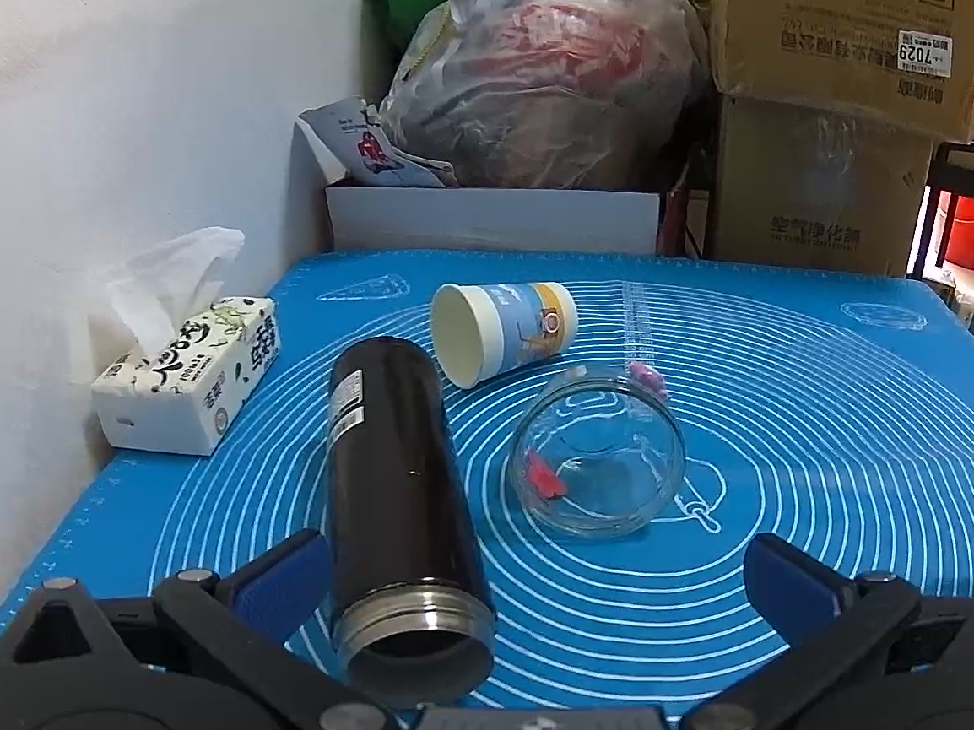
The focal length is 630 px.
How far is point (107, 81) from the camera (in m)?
0.315
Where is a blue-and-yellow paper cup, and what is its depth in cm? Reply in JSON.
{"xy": [504, 330], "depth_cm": 39.8}
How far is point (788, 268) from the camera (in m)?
0.608
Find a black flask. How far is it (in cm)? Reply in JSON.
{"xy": [398, 476], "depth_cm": 25.6}
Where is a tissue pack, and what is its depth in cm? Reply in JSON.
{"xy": [188, 371], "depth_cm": 34.2}
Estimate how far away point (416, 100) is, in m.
0.652
